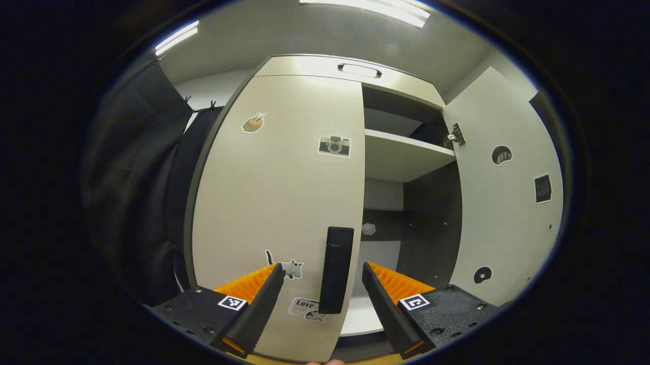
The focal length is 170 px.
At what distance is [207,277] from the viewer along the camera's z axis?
16.8 centimetres

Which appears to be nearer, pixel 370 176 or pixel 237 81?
pixel 370 176

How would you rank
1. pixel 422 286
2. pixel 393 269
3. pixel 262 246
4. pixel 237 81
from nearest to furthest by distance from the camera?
pixel 422 286 < pixel 262 246 < pixel 393 269 < pixel 237 81

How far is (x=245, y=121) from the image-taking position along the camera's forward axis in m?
0.245

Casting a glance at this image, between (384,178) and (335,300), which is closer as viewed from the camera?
(335,300)

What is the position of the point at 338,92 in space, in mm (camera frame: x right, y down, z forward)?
(33, -213, 279)

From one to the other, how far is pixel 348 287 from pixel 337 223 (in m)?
0.108

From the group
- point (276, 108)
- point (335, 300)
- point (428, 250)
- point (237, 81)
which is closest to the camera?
point (335, 300)

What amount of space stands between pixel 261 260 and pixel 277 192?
4.32 inches

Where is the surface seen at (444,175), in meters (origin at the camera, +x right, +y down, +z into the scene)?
(0.305, -0.025, 0.321)

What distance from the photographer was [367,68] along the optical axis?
1.054 feet

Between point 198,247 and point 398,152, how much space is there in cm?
40.6

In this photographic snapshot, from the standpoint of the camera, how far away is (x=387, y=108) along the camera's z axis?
35.2cm

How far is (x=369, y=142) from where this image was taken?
0.275 meters

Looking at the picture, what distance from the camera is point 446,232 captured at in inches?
11.26

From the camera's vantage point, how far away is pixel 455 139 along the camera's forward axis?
0.836ft

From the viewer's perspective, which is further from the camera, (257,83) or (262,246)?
(257,83)

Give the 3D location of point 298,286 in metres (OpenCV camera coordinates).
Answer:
(-0.032, 0.161, 0.181)

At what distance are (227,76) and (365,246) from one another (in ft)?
6.704

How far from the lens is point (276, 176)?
0.221 metres

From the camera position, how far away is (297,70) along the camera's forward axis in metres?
0.302

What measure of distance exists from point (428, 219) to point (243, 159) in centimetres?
47.2

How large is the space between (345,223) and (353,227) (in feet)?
0.040
